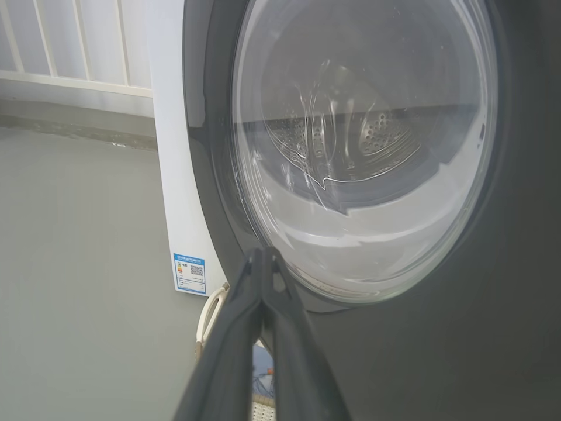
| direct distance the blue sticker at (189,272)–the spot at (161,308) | 10.6 cm |
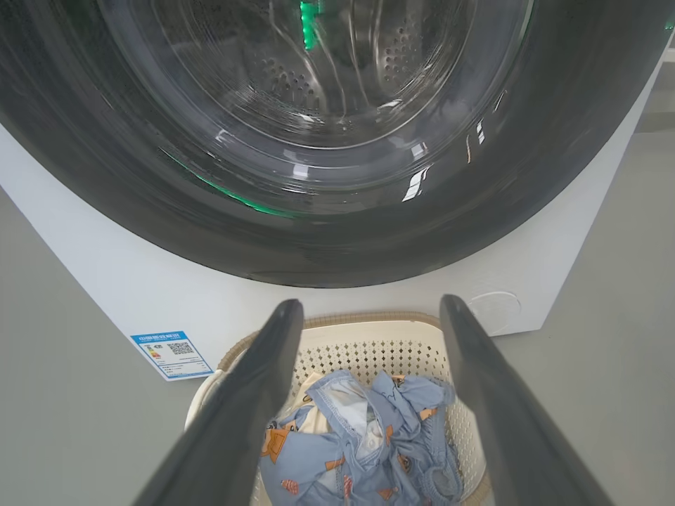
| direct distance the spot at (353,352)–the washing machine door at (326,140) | 27.6 cm |
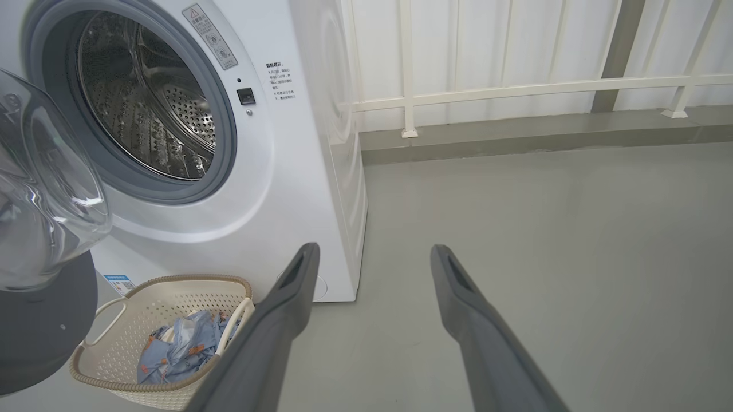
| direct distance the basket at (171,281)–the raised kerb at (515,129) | 127.0 cm |
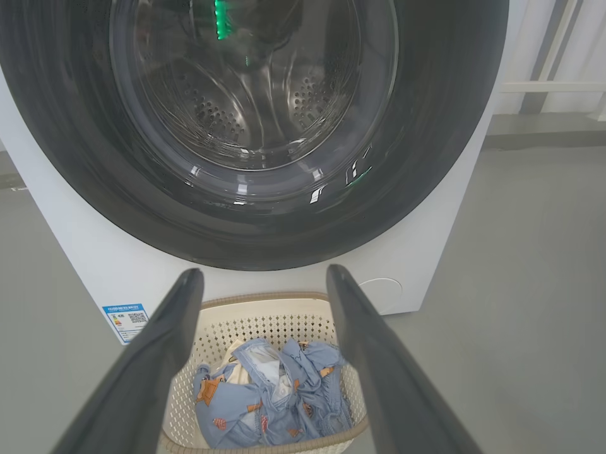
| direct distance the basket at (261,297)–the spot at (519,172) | 104.5 cm |
